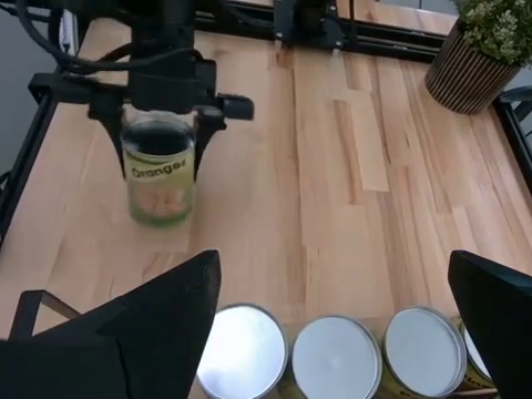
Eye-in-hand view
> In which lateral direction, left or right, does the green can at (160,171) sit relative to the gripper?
left
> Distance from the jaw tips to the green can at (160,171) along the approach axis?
24.1 cm
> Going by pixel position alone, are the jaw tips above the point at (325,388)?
yes
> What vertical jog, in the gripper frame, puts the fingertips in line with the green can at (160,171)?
down 3.9 cm
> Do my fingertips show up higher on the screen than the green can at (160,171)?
no
